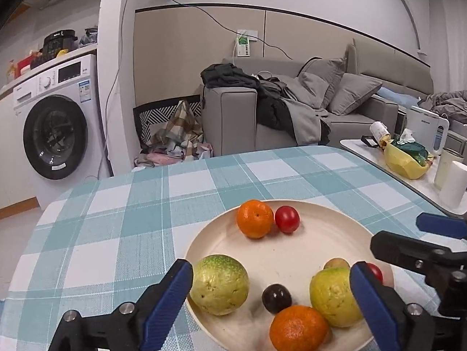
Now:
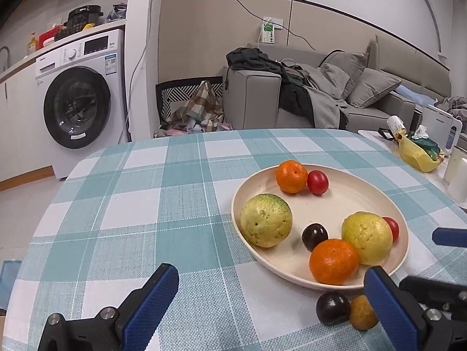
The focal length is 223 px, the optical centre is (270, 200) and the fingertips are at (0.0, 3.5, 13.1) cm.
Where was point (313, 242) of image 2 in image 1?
[274, 306]
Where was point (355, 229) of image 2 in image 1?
[323, 293]
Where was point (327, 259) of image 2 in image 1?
[288, 334]
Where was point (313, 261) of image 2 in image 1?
[273, 333]
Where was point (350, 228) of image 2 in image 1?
[318, 292]
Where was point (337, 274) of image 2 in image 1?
[299, 350]
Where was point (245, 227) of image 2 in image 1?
[193, 298]
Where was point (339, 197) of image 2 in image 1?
[314, 235]
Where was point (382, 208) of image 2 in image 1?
[364, 246]
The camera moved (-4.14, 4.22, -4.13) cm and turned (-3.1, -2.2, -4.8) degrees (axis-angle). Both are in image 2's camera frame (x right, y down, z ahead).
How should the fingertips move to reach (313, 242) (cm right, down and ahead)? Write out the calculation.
Same point in image 1: (274, 306)
Lens distortion: too large to triangulate
Depth ≈ 23.6 cm
Right of the camera = (x - centre x) × depth / focal length = (313 - 270) × 23.6 / 223 = 4.6 cm
Down from the camera = (y - centre y) × depth / focal length = (242 - 200) × 23.6 / 223 = 4.4 cm
Offset = (right, down, depth) - fingertips = (4.6, 4.4, 23.6) - (0.0, 3.5, 13.1) = (4.6, 0.9, 10.5) cm
Is that point where the fingertips would close? no
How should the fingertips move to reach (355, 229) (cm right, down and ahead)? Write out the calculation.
Same point in image 1: (323, 293)
Lens distortion: too large to triangulate
Depth ≈ 21.6 cm
Right of the camera ≈ 8.7 cm
Down from the camera ≈ 2.9 cm
Offset = (right, down, depth) - fingertips = (8.7, 2.9, 21.6) - (0.0, 3.5, 13.1) = (8.7, -0.6, 8.5) cm
Is that point where the fingertips would close? no
